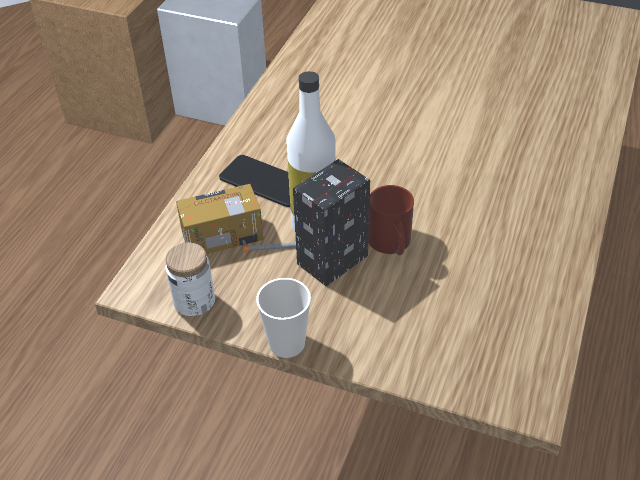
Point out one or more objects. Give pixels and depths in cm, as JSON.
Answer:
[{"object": "cup", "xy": [284, 305], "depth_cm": 124.6}, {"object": "box", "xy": [331, 221], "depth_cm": 124.8}]

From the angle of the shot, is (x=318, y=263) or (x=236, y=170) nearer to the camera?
(x=318, y=263)

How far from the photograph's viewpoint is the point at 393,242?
1.369 meters

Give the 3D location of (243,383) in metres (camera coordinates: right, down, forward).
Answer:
(-0.195, 0.366, 2.140)

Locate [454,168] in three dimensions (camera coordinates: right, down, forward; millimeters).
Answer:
(246, -131, 1534)

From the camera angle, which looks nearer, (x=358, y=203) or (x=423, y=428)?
(x=358, y=203)

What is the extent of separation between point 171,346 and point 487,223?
3.572 ft

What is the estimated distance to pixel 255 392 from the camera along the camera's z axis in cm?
212.0

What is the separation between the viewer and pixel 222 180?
1518 mm

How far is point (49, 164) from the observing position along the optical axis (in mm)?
2753

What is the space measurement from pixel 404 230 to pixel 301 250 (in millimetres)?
170

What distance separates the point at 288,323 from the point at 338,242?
182 mm

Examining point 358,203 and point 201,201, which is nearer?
point 358,203

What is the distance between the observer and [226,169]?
1.531 metres

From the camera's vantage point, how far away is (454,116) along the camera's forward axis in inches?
64.62

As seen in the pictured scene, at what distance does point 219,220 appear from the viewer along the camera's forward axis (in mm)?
1352

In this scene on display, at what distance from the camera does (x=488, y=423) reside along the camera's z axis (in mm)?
1163

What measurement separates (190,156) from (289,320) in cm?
169.2
